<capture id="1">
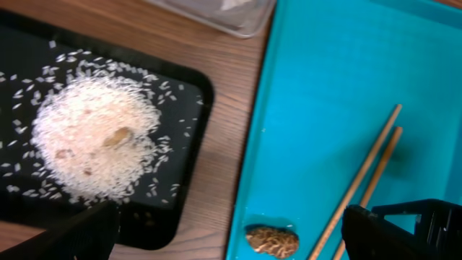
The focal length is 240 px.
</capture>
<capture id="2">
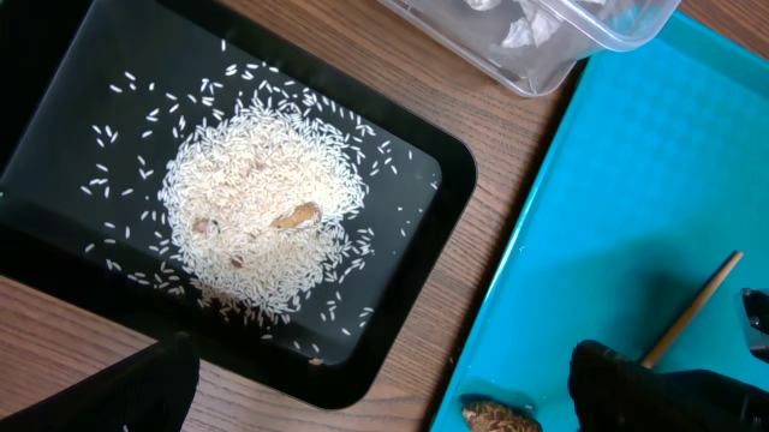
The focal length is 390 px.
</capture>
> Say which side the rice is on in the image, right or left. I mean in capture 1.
left
